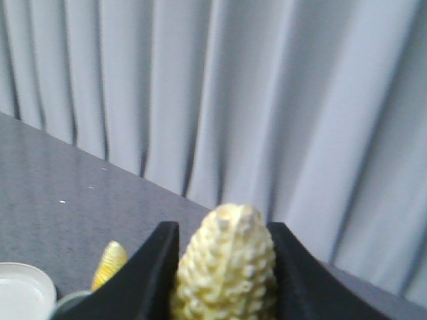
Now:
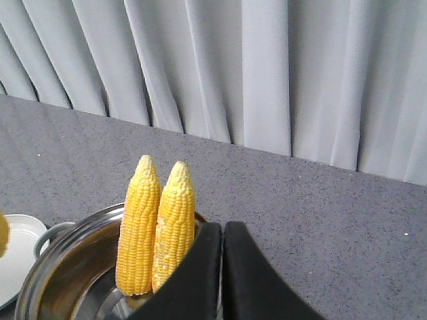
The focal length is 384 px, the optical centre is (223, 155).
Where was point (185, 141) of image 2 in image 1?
hidden
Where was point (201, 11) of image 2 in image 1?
[278, 100]
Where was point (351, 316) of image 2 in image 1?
out of view
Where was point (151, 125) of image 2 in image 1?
[185, 196]
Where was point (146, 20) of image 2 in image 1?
[217, 96]
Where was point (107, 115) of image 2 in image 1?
[142, 176]
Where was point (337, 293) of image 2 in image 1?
out of view
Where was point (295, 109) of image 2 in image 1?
[351, 217]
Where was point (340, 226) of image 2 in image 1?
out of view
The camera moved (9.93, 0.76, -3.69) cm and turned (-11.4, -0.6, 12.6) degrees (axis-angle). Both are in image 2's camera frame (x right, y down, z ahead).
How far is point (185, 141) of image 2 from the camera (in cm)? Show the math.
In image 1: hidden, so can't triangulate
Depth ≈ 85.2 cm
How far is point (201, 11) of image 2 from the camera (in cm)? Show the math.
In image 1: (278, 100)
Lens distortion: small
Corrected for the turn = (278, 100) rotated by (11.4, 0.6, -12.6) degrees = (262, 7)
Shift in x = 262 - 201 = 61 px
Pixels from centre = 262 - 223 = 39 px
Depth = (focal length · move right - pixels from centre · move ahead) / shift = (384 · 9.93 - 39 · (-3.69)) / 61 = (3813.12 - (-143.91)) / 61 = 3957.03 / 61 = 64.9 cm
